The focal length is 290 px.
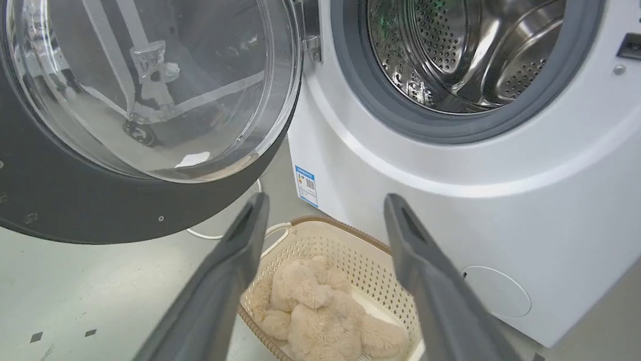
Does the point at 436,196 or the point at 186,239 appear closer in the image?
the point at 436,196

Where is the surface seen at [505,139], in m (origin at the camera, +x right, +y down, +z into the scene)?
(0.239, -0.054, 0.374)

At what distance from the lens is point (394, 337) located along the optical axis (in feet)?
1.545

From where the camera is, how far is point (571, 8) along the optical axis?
0.884 feet

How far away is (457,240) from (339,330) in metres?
0.244

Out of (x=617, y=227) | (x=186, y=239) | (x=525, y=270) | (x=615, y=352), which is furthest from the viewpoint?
(x=186, y=239)

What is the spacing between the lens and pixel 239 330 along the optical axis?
55.5cm

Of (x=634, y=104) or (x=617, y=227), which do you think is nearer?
(x=634, y=104)

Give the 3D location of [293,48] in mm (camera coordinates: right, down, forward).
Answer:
(-43, -211, 468)

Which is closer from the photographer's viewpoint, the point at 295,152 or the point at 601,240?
the point at 601,240

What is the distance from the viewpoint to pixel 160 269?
2.265 feet

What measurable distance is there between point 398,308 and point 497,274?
0.575 feet

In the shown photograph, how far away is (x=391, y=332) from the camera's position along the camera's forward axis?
475 millimetres

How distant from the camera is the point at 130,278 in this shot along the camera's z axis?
2.213 ft

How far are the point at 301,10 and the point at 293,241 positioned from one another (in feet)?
1.343

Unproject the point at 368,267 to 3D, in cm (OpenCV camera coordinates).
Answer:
(9.0, 16.3, 54.7)

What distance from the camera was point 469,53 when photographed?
69.0 cm

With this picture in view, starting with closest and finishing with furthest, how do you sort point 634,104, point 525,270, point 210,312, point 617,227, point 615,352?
1. point 210,312
2. point 634,104
3. point 617,227
4. point 525,270
5. point 615,352

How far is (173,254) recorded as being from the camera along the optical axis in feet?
2.373

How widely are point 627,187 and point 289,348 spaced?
0.493 meters

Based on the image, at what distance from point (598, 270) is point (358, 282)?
0.367 m

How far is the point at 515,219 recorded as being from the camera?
397 millimetres

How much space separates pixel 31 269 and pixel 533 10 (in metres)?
1.312
